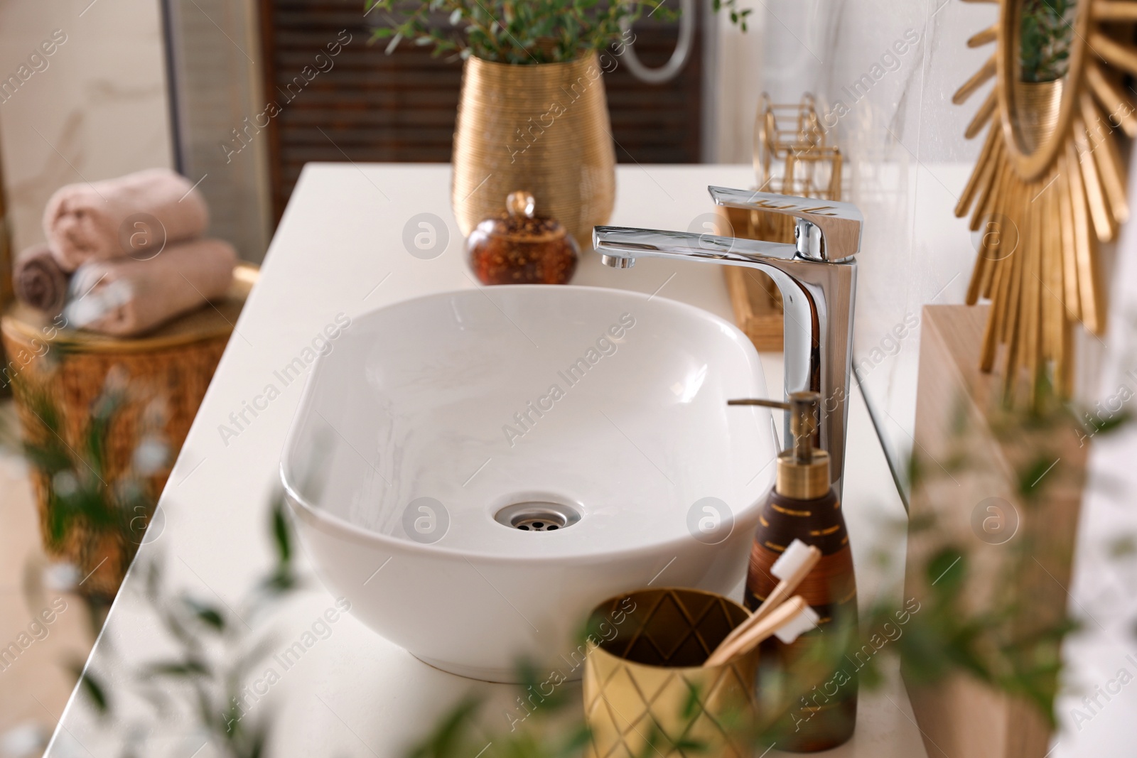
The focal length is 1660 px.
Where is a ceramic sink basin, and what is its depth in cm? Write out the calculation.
Position in the image: (526, 467)
Opposite edges: (295, 511), (769, 420)
Size in pixels = √((769 - 295)² + (511 - 420)²) = 483 px
Actual size ≈ 39.0 cm
Distance from the camera = focal length · actual size / size in pixels = 1660 · 39.0 / 483 = 134.0 cm
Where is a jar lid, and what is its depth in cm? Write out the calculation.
Position in the image: (522, 222)
Opposite edges: (483, 221), (564, 229)
Size in pixels = √((564 - 483)² + (229 - 221)²) = 81 px
Actual size ≈ 8.2 cm
Distance from the camera = focal length · actual size / size in pixels = 1660 · 8.2 / 81 = 168.0 cm
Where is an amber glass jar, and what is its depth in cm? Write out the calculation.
Position in the image: (521, 246)
Opposite edges: (466, 240), (579, 255)
Size in pixels = √((579 - 466)² + (255 - 240)²) = 114 px
Actual size ≈ 11.5 cm
Distance from the camera = focal length · actual size / size in pixels = 1660 · 11.5 / 114 = 167.5 cm
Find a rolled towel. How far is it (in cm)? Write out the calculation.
Position in the image: (149, 288)
Opposite edges: (65, 312), (236, 261)
Size in pixels = √((236 - 65)² + (312 - 261)²) = 178 px
Actual size ≈ 24.0 cm
Distance from the camera = focal length · actual size / size in pixels = 1660 · 24.0 / 178 = 223.8 cm
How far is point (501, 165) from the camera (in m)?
1.770
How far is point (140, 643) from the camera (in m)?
1.214
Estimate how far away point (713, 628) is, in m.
1.093
